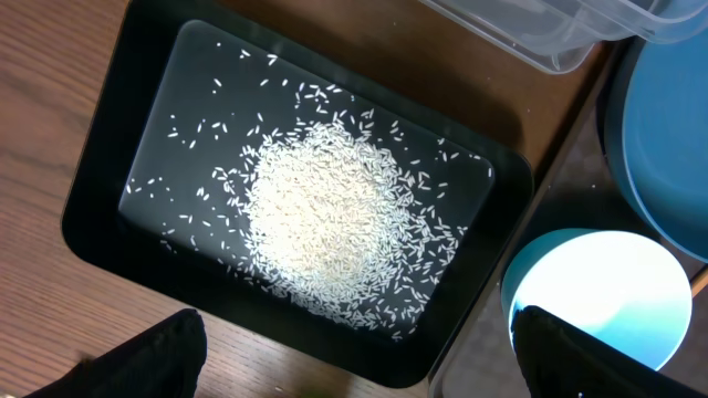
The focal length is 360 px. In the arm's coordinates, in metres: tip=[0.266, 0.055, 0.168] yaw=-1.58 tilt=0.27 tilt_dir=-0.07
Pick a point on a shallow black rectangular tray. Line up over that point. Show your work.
Shallow black rectangular tray: pixel (108, 243)
Where the gripper would land: (352, 202)
Offset right in the image ≈ -0.177 m
Offset up in the image ≈ -0.029 m
Image right, in the arm's axes = (cos(yaw), sin(yaw)) = (cos(-1.58), sin(-1.58)) = (-0.009, -1.000)
Image up, in the arm's axes = (-sin(yaw), cos(yaw)) = (1.000, -0.009)
Move = offset right × image right + offset up × image up = -0.177 × (-0.009, -1.000) + (-0.029) × (1.000, -0.009) = (-0.027, 0.177) m
Target = tip + move = (0.266, 0.055) + (-0.027, 0.177) = (0.239, 0.232) m
Length of the move = √((-0.027)² + 0.177²) = 0.179 m
Lined up already (within 0.02 m)? 0.179 ≥ 0.02, so no
